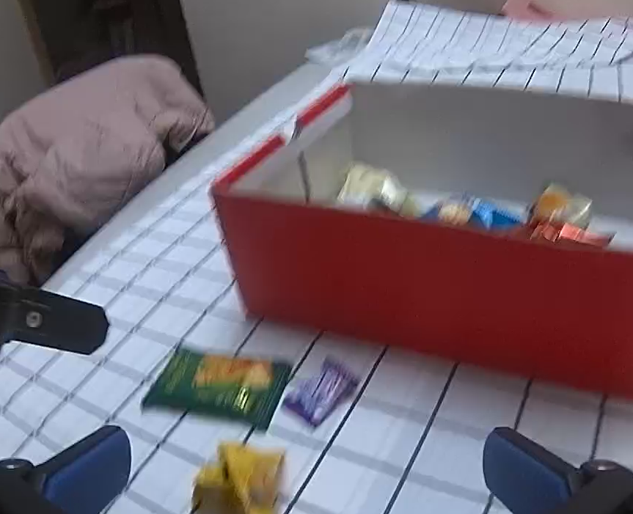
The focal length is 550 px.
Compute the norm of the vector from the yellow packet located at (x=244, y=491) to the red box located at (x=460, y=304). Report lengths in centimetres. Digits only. 15.0
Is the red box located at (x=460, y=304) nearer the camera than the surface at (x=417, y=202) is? yes
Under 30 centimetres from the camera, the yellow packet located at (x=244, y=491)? yes
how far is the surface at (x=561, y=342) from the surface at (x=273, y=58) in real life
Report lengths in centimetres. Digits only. 124.1
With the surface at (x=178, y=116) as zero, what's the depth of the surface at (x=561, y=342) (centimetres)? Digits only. -93.8
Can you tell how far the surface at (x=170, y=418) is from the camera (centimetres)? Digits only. 32.4
